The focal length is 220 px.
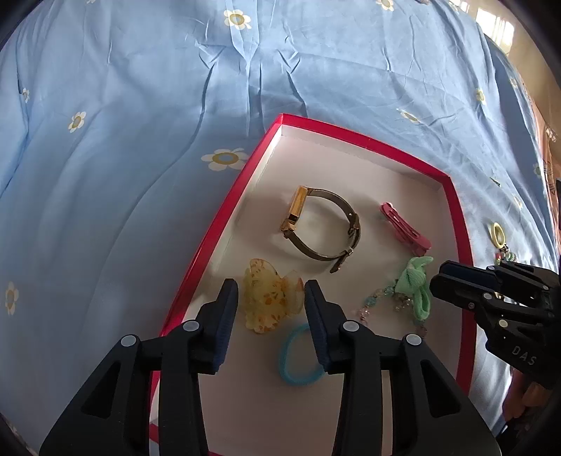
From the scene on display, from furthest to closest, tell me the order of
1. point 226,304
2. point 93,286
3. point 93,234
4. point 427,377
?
1. point 93,234
2. point 93,286
3. point 226,304
4. point 427,377

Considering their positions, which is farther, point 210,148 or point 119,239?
point 210,148

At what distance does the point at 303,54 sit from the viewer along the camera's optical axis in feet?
0.880

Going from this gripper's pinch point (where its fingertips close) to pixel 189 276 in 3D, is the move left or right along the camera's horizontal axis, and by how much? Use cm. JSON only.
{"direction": "left", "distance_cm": 4.4}

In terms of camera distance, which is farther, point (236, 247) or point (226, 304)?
point (236, 247)

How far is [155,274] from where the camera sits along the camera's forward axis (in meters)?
0.124

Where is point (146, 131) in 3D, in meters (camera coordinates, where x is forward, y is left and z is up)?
(0.231, 0.165, 0.131)

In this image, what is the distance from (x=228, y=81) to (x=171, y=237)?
262mm

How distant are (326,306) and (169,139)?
0.245 meters

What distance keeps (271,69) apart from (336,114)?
140 mm

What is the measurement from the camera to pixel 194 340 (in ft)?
0.232

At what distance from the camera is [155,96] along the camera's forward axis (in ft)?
0.828

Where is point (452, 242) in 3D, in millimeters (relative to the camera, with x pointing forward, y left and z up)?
(159, -181, -12)

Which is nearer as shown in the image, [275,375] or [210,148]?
[275,375]

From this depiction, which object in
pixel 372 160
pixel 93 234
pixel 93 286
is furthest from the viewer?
pixel 372 160

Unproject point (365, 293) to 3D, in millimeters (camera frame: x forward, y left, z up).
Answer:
(138, -66, -44)

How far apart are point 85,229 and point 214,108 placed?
223 millimetres

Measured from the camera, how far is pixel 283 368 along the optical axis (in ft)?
0.358

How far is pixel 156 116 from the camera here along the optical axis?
9.71 inches

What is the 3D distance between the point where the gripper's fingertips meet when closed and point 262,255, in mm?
25

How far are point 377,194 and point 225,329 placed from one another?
177 millimetres

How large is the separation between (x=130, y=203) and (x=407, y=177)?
0.949 feet

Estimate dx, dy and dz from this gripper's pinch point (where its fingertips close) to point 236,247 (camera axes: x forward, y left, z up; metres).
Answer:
(0.019, 0.024, 0.023)

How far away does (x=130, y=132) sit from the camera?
230 mm

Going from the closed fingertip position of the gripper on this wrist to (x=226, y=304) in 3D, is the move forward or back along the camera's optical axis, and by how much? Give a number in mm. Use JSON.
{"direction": "back", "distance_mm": 38}

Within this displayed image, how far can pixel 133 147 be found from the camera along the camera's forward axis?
0.214 m

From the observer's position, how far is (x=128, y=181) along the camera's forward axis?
184 millimetres
